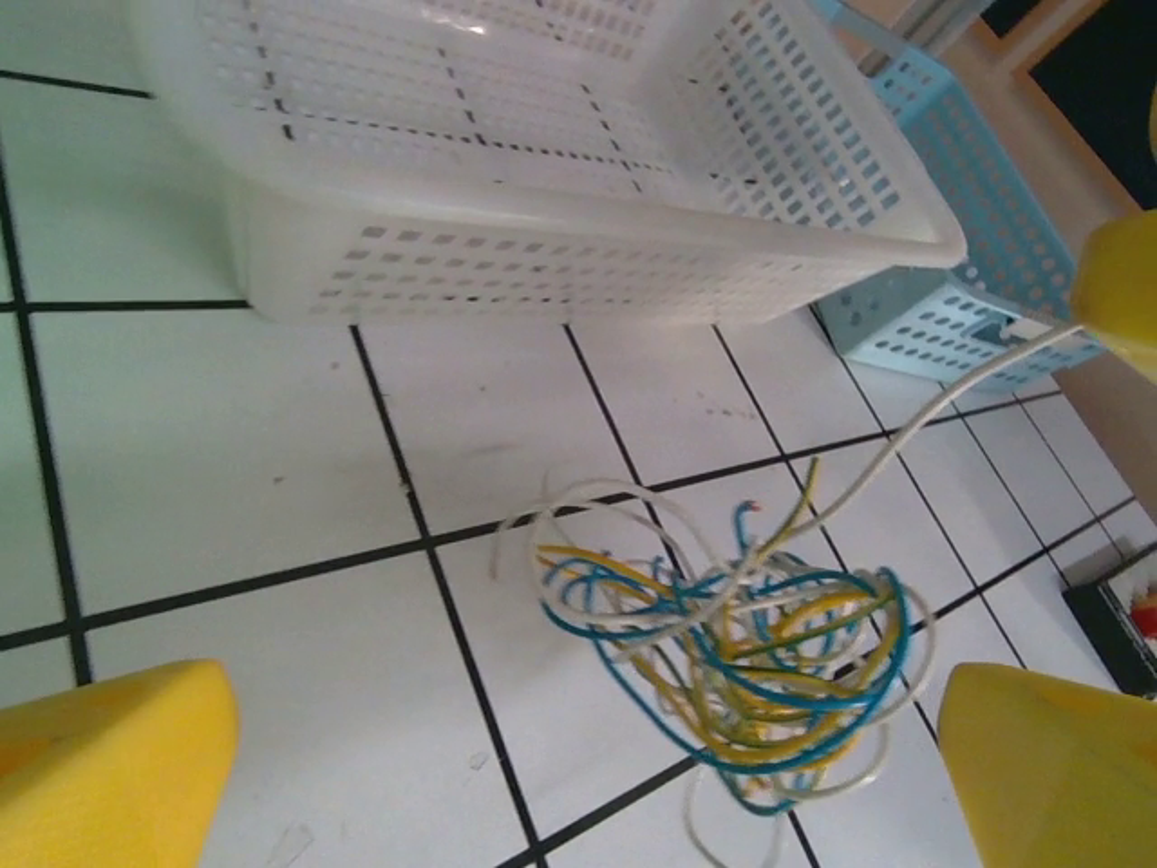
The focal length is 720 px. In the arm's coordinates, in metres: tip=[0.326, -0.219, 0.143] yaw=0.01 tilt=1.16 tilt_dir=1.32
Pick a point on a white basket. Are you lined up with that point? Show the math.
White basket: pixel (555, 158)
Going straight down, the gripper lands at: (327, 821)
Gap right in the image ≈ 0.053 m
Gap up in the image ≈ 0.319 m
Image right, in the arm's axes = (cos(yaw), sin(yaw)) = (cos(0.01), sin(0.01)) = (1.000, 0.010)
Image up, in the arm's axes = (-sin(yaw), cos(yaw)) = (-0.010, 1.000)
Move = gap right · image right + gap up · image up = 0.053 · (1.000, 0.010) + 0.319 · (-0.010, 1.000) = (0.050, 0.320) m
Goal = tip + move = (0.326, -0.219) + (0.050, 0.320) = (0.376, 0.101) m
Length of the move = √(0.050² + 0.320²) = 0.324 m
Lined up (within 0.02 m)? 0.324 ≥ 0.02, so no
